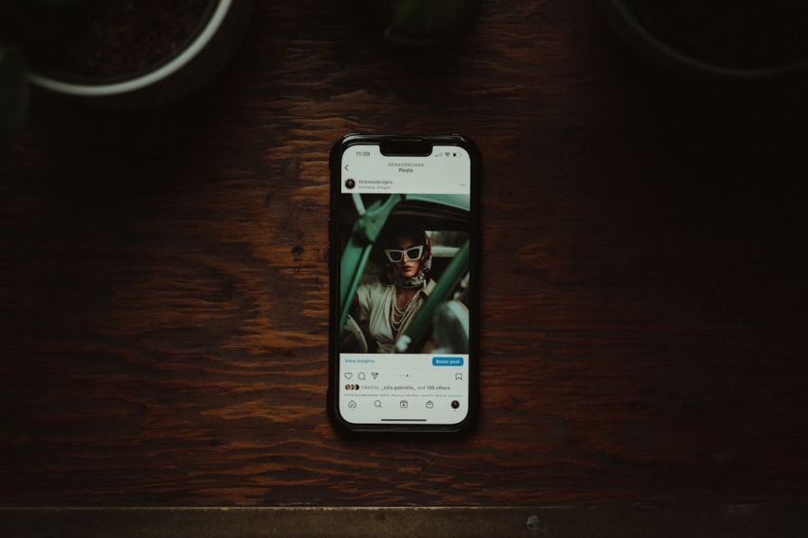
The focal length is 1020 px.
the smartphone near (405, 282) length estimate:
0.151 m
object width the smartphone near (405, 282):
0.075 m
